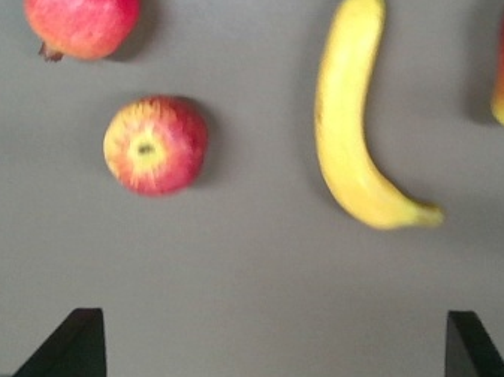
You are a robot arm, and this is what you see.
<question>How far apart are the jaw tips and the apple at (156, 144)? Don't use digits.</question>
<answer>Twenty-six centimetres</answer>
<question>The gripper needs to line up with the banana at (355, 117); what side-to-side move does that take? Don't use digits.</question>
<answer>Four centimetres right</answer>
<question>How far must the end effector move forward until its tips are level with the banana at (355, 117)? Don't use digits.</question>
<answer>Twenty-six centimetres</answer>
